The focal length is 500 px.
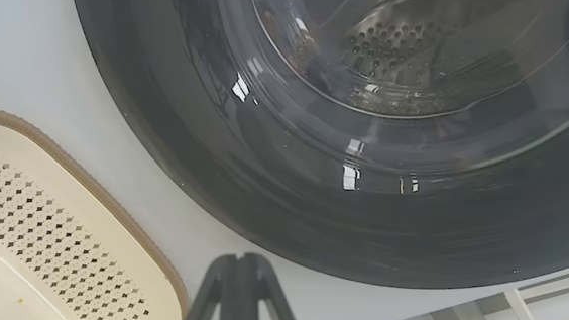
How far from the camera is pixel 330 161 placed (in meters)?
0.395

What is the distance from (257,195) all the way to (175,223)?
0.132m

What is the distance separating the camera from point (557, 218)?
35.9 centimetres

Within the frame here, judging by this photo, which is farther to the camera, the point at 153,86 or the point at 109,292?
the point at 109,292

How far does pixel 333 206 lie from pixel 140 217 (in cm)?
20.5

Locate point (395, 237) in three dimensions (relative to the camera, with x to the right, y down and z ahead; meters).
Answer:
(0.088, 0.062, 0.393)

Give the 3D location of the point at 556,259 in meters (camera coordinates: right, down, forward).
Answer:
(0.200, 0.074, 0.369)

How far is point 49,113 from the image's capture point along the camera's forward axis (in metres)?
0.433

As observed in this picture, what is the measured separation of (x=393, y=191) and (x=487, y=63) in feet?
0.373

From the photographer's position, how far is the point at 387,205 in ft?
1.275

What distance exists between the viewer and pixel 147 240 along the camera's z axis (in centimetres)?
45.9

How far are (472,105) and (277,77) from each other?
0.487ft

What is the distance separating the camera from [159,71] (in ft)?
1.160

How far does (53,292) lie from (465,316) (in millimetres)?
1311

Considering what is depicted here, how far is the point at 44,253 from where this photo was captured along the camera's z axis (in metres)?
0.471

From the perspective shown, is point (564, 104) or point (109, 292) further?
point (109, 292)

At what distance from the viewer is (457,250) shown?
15.17 inches

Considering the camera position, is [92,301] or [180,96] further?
[92,301]

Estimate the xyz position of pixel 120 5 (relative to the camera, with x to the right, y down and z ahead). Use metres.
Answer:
(-0.111, -0.105, 0.332)

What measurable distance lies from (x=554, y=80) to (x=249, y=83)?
0.701 ft

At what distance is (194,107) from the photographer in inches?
14.43
